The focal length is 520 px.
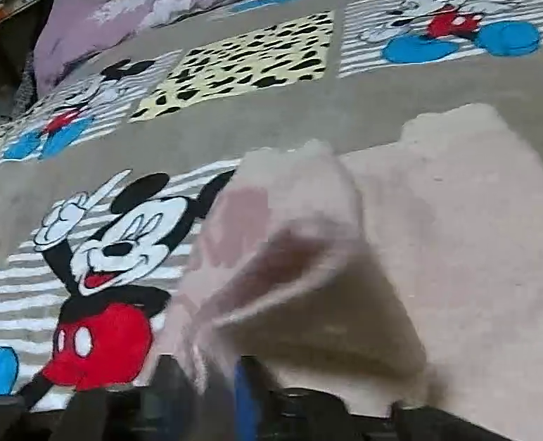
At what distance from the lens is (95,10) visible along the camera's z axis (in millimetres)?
1322

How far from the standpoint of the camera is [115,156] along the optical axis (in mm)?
594

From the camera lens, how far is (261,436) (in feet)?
0.281

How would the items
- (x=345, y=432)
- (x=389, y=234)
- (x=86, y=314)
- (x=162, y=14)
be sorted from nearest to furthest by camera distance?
1. (x=345, y=432)
2. (x=389, y=234)
3. (x=86, y=314)
4. (x=162, y=14)

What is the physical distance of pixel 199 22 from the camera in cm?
108.1

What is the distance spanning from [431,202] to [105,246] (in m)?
0.263

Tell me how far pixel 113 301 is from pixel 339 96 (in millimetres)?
305

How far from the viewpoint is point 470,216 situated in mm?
280

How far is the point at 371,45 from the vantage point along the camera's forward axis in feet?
2.022

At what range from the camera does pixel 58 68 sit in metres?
1.342

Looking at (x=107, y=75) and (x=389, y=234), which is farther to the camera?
(x=107, y=75)

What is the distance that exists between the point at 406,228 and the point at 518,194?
7.0cm

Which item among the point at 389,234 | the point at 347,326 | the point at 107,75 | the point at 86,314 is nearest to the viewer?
the point at 347,326

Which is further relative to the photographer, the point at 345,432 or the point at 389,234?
the point at 389,234

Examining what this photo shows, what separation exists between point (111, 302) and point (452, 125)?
0.272 m

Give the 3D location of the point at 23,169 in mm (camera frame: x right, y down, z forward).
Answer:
(-344, -74, 671)

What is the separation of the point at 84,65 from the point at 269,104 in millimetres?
811

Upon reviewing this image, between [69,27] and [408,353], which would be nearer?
[408,353]

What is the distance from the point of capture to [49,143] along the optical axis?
74.7cm

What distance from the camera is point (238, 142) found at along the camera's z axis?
50.0 centimetres

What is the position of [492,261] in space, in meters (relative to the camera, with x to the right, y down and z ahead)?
(0.110, 0.019, 0.243)

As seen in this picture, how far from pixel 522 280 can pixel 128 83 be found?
78.0 centimetres

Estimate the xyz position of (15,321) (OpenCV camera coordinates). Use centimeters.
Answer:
(-20.2, 8.0, 37.5)
